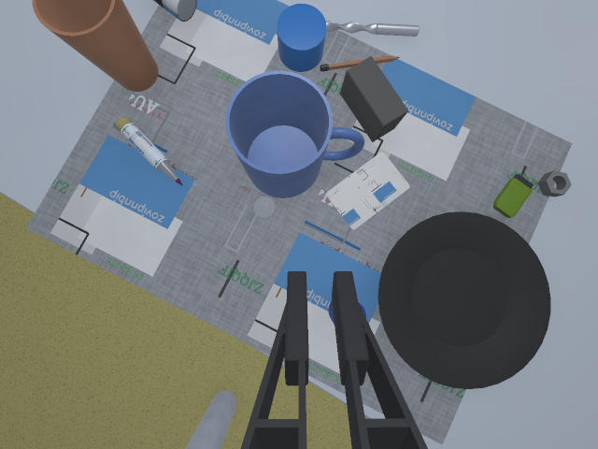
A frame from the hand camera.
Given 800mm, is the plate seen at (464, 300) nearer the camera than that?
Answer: yes
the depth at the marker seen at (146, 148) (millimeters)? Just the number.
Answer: 358
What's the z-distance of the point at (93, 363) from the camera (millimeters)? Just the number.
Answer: 1185
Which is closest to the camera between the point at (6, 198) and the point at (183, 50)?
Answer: point at (183, 50)
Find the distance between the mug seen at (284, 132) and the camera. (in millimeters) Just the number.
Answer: 377
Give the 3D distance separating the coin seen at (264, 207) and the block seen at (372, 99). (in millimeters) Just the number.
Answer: 163
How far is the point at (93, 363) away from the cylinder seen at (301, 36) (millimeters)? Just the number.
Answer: 1337
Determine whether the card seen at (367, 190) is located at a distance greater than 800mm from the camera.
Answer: no
